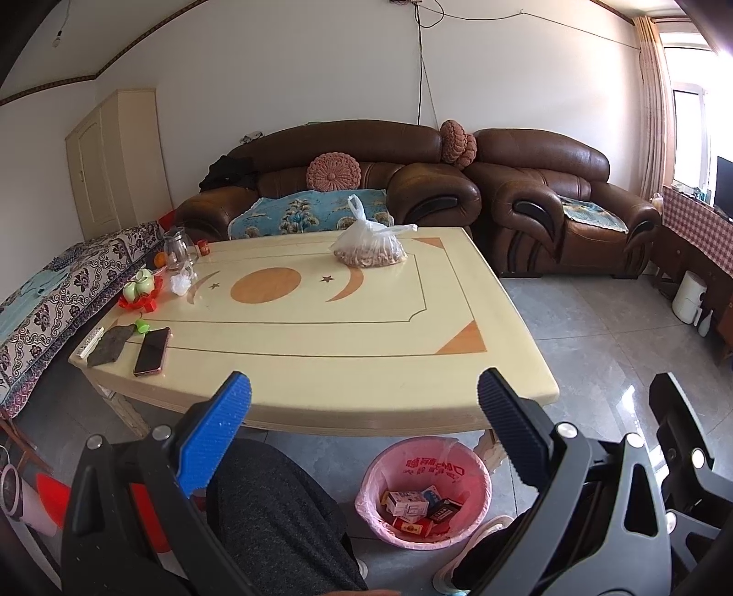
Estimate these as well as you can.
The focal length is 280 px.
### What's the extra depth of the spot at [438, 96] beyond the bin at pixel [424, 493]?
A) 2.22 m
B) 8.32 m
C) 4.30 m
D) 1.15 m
D)

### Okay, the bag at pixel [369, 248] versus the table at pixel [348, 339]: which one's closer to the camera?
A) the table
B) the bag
A)

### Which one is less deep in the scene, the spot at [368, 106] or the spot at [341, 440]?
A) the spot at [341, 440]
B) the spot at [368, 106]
A)

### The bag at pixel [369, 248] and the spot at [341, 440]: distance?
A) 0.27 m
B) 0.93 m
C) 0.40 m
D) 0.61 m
D)

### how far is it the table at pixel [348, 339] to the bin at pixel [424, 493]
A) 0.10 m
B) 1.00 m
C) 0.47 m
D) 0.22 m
C)

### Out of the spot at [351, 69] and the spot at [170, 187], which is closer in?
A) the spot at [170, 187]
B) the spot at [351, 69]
B)

